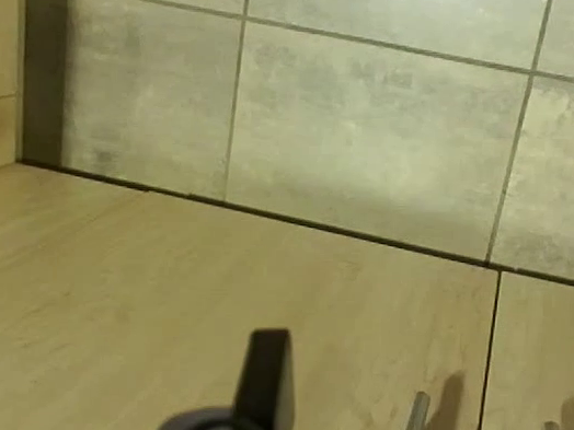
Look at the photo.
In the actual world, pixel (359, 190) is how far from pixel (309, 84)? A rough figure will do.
~143mm.
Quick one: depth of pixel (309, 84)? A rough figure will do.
~996mm.
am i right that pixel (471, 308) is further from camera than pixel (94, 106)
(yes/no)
No.
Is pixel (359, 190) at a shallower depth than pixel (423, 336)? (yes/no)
No.
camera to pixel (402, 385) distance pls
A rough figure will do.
~596mm.
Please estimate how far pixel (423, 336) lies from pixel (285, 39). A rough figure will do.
~455mm.
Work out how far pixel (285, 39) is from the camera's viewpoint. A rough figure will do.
~991mm.
